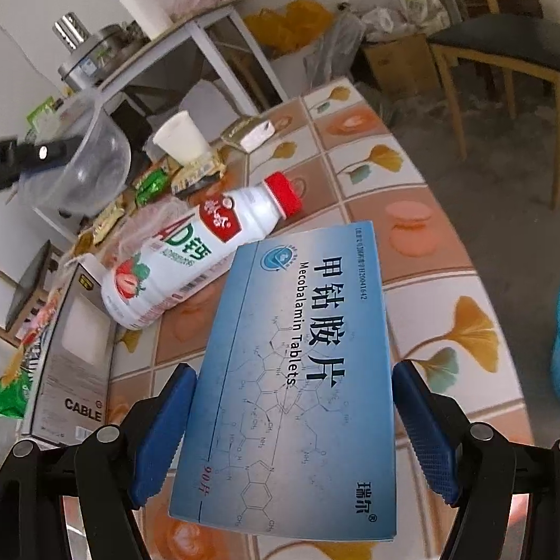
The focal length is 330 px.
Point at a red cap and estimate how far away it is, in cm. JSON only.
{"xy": [283, 195], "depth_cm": 26.8}
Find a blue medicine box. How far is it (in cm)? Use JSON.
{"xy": [305, 378], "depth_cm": 10.6}
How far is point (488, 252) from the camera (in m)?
0.669
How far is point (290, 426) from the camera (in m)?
0.095
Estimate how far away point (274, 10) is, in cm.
131.9
